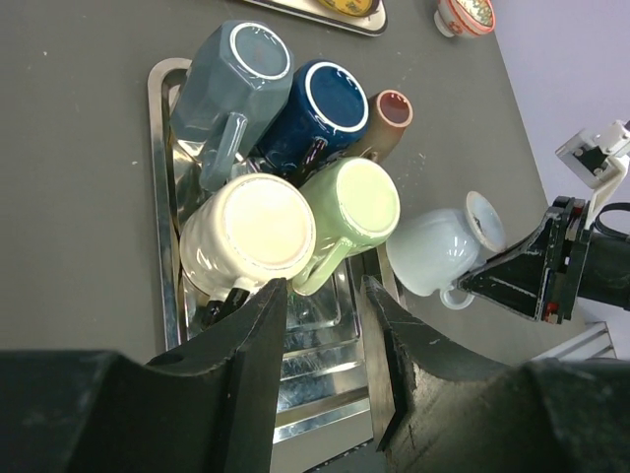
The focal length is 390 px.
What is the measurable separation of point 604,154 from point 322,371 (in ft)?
0.967

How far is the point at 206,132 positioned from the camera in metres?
0.315

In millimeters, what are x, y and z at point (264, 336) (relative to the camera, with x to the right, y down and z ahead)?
(-13, 24, 92)

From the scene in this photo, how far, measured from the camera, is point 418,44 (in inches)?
23.72

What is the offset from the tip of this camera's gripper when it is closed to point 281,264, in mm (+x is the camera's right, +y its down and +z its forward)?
(-29, 0, 125)

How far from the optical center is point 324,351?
374 millimetres

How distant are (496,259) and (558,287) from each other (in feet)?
0.194

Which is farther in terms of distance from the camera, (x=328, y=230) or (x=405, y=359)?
(x=328, y=230)

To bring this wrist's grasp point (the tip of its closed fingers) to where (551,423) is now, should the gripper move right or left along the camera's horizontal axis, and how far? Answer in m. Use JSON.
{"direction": "right", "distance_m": 0.017}

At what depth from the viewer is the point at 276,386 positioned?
0.365 ft

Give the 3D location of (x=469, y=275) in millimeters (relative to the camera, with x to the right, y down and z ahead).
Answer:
(147, 38, 379)

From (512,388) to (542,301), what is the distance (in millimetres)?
343

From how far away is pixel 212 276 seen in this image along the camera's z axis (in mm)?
282

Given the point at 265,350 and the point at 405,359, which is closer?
the point at 405,359

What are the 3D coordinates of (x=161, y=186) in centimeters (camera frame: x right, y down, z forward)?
(-13.4, -4.3, 32.4)

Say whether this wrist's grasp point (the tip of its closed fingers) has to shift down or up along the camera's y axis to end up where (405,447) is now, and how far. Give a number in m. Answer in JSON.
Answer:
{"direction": "down", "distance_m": 0.018}

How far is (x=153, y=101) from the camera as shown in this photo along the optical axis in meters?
0.334

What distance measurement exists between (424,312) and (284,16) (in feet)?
1.292

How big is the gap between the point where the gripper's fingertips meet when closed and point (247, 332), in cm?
6.1

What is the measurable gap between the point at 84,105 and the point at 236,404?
1.081 ft

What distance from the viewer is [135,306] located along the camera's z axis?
0.294 m

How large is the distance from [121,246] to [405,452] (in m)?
0.288

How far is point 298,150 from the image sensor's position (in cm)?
36.0

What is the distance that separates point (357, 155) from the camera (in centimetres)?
40.8

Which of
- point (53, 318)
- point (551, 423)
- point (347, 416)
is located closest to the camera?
point (551, 423)

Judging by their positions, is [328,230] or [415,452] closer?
[415,452]

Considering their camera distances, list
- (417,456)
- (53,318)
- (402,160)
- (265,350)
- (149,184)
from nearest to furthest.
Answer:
(417,456) < (265,350) < (53,318) < (149,184) < (402,160)
